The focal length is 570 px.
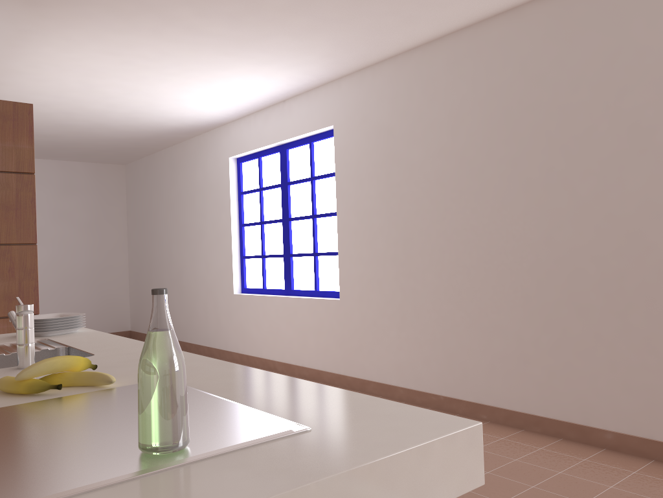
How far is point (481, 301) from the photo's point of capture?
3.63m

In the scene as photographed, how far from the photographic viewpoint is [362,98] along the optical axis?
14.5ft

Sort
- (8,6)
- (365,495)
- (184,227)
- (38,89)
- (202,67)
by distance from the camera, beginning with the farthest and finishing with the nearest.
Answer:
(184,227) → (38,89) → (202,67) → (8,6) → (365,495)

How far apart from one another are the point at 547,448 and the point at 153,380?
2819 mm

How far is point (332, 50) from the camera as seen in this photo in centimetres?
399

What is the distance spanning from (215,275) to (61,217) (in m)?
2.89

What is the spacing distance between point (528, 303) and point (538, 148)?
90cm

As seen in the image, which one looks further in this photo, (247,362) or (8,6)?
(247,362)

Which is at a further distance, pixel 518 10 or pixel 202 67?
pixel 202 67

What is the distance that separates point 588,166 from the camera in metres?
3.09

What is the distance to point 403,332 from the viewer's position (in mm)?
4158

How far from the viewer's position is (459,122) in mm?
3735

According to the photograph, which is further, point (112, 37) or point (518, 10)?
point (112, 37)

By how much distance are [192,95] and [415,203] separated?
2248 millimetres

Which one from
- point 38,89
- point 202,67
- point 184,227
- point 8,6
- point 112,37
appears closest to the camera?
point 8,6

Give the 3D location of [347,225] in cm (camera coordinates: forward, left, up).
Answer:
(460, -13, 18)

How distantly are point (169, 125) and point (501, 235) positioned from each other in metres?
3.91

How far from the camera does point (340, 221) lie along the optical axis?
15.3 ft

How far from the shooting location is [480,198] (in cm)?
362

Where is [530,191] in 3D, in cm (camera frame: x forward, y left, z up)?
(335, -116, 33)

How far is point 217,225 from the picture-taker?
20.5 ft

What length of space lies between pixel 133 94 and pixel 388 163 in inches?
90.6

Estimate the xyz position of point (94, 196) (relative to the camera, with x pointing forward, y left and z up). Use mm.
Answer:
(8061, 3323, 732)
